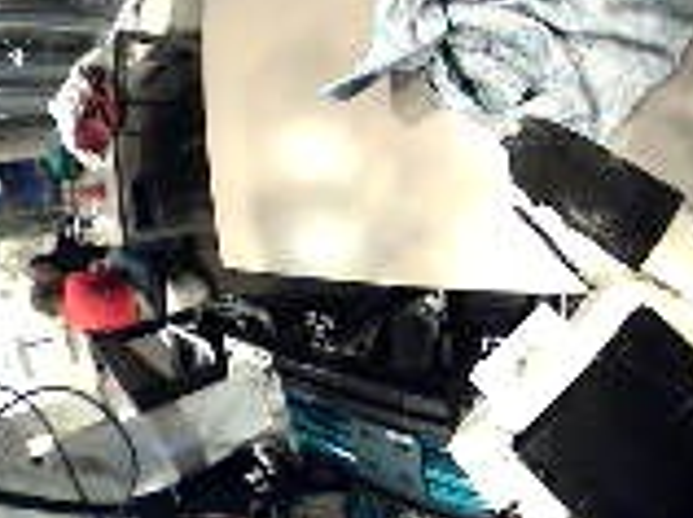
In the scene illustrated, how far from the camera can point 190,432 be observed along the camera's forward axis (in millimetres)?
391

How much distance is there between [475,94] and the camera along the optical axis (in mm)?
233

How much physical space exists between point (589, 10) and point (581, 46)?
0.117 ft

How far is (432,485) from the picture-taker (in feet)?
1.07

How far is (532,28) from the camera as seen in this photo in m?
0.17

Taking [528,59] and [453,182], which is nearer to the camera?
[528,59]

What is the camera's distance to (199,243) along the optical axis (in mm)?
2059

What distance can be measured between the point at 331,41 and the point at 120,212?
4.128 feet

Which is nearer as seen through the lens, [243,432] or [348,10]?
[348,10]

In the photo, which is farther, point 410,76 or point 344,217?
point 344,217

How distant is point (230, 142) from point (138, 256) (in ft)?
5.43

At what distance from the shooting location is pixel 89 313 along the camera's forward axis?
156.6 centimetres

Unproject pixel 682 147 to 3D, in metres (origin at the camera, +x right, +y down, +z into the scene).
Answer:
(0.246, -0.073, 0.160)

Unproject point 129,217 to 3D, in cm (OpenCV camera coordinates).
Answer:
(-90.5, -14.5, 124.8)

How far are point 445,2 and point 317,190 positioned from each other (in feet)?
0.85

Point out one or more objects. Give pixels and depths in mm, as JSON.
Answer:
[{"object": "cloth", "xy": [532, 10], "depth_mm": 186}]

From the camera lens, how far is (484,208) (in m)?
0.28

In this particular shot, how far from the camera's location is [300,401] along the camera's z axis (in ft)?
1.41
